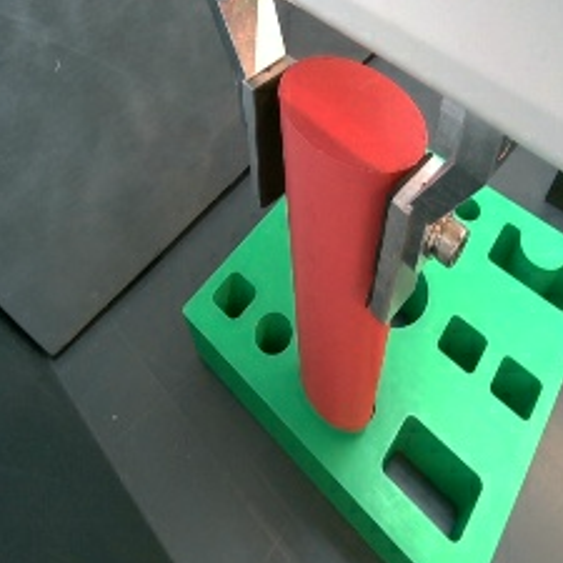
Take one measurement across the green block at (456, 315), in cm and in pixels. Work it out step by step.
Real size ≈ 23.7 cm
Edge pixels: (311, 475), (543, 222)
Size in pixels = sqrt((543 - 311)^2 + (475 - 222)^2) = 343 px
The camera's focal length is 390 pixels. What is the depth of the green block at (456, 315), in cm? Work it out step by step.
Distance = focal length * real size / size in pixels = 390 * 23.7 / 343 = 26.9 cm
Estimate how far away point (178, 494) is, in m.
0.282
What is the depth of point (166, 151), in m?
0.370
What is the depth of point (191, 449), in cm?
29.6
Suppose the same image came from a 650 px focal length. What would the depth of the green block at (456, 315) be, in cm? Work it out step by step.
Distance = focal length * real size / size in pixels = 650 * 23.7 / 343 = 44.9 cm
